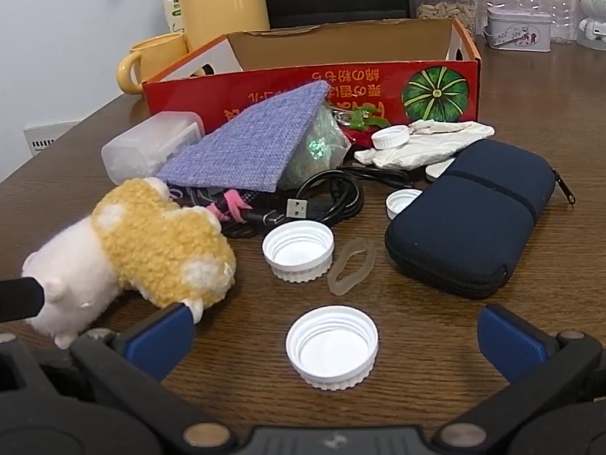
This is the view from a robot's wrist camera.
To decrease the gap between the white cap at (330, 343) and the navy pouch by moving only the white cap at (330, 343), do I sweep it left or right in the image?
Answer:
Right
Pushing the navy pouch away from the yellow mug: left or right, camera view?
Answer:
Right
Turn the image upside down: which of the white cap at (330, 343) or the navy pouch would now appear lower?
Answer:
The navy pouch
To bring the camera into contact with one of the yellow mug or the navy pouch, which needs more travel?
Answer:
The yellow mug
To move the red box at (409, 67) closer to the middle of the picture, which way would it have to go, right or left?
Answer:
Left
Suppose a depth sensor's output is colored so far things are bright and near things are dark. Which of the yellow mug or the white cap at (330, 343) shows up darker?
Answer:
The white cap
